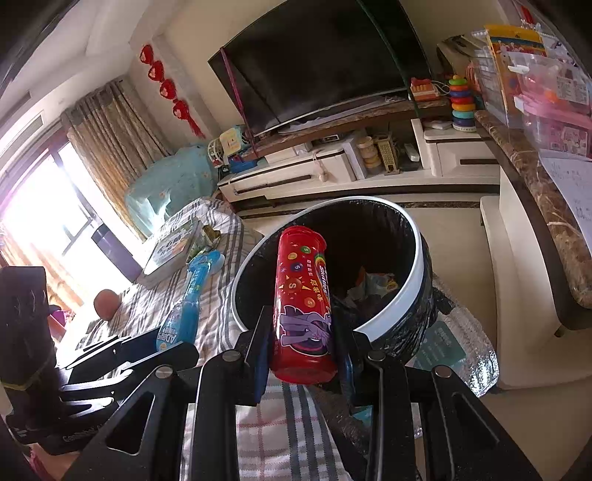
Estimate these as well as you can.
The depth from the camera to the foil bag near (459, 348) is 27.1 cm.
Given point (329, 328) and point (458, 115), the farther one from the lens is point (458, 115).
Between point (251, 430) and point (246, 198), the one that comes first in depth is point (251, 430).
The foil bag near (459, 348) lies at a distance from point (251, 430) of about 31.8 cm.
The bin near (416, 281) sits 15.3 cm from the camera.
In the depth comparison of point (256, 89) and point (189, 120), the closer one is point (256, 89).
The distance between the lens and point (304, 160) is 115.9 cm.
